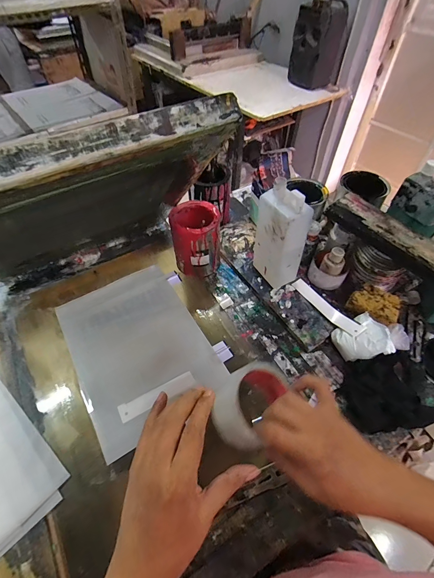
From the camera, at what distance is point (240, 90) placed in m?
1.65

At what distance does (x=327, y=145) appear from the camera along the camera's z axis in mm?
2006

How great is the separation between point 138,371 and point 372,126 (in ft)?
6.90

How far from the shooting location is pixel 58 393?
0.53 metres

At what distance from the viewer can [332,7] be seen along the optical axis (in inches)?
55.54

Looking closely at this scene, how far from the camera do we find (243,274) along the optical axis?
0.69 m

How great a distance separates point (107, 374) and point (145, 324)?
0.13 metres

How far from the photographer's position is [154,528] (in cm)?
24.4

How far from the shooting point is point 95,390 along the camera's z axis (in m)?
0.54

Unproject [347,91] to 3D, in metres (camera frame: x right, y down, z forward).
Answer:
(0.777, -1.179, 1.731)

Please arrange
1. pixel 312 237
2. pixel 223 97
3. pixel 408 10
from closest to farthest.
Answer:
pixel 223 97 < pixel 312 237 < pixel 408 10

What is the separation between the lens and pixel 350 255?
2.094 ft

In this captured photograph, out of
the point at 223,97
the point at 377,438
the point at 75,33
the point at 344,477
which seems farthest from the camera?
the point at 75,33

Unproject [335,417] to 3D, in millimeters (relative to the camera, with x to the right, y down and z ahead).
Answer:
(131, 142, 322)

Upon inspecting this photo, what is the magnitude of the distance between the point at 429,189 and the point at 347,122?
1.69 meters

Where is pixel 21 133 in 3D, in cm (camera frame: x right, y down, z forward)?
(-72.1, -57.4, 107.5)

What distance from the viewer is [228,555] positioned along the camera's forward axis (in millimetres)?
405

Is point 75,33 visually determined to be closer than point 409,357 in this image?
No

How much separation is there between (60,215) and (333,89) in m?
1.80

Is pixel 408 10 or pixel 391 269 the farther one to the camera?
pixel 408 10

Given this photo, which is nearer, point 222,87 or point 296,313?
point 296,313

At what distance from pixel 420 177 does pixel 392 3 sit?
5.310ft

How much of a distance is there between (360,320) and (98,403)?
1.729 feet
